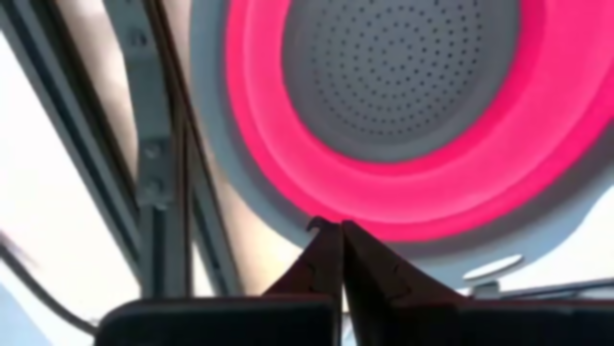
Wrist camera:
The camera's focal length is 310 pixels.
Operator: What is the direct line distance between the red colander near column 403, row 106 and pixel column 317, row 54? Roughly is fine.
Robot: About 69 mm.
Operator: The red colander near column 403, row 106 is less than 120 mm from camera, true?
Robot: No
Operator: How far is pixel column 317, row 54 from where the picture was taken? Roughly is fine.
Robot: Roughly 190 mm.
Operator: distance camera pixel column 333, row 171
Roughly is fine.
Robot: I'd estimate 211 mm.
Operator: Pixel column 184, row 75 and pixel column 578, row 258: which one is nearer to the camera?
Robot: Pixel column 184, row 75, by the look of it.
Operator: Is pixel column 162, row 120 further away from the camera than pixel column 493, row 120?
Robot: No
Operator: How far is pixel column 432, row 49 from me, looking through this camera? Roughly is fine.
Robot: I'd say 194 mm.
